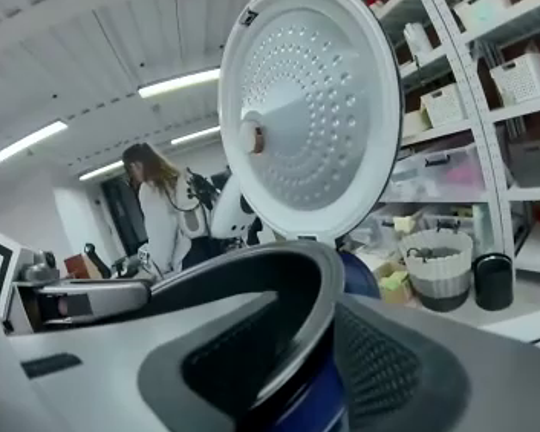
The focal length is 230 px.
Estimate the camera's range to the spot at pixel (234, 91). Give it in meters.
0.283 meters
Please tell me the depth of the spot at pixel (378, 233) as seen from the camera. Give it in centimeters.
187.3 centimeters
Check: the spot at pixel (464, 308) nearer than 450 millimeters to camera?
nope
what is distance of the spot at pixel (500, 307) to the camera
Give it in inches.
34.1 inches
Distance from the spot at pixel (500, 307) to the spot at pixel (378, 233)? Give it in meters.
1.115 meters
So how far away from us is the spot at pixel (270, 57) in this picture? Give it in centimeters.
21.1 centimeters
